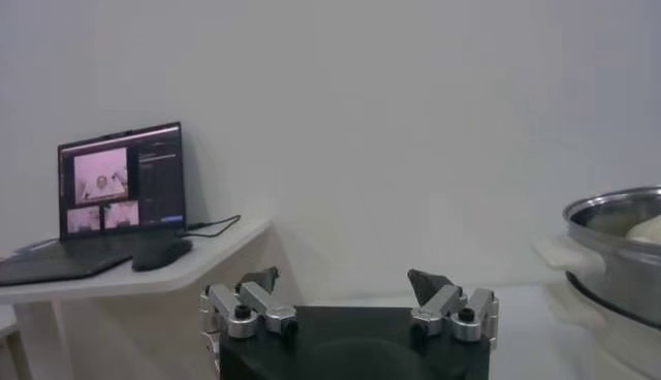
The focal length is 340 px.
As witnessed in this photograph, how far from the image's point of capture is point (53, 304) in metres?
0.855

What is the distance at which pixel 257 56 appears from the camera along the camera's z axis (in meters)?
0.761

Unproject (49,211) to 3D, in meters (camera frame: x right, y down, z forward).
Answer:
(-0.783, 0.055, 0.929)

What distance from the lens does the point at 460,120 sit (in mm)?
688

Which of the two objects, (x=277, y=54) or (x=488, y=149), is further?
(x=277, y=54)

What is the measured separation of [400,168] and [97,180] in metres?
0.725

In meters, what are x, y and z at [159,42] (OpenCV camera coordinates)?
(-0.414, -0.355, 0.807)

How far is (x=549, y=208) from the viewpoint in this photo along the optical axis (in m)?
0.673

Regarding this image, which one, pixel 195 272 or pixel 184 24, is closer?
pixel 195 272

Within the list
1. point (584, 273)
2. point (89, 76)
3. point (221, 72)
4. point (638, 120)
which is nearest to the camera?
point (584, 273)

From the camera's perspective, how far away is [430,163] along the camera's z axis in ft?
2.329

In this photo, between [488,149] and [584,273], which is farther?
[488,149]

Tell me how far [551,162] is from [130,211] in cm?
92.1

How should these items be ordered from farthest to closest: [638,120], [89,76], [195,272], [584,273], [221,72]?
[89,76]
[221,72]
[638,120]
[195,272]
[584,273]

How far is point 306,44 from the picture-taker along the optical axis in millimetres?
735

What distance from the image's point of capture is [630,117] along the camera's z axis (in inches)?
24.71

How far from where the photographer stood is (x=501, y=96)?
0.668 m

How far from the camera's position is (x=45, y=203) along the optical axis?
929 millimetres

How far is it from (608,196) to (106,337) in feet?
3.875

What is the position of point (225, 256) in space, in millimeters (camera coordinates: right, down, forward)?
(-182, 111, 579)

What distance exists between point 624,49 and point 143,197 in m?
1.032

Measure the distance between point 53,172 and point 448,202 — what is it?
1.026m

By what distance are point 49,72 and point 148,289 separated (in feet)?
2.553
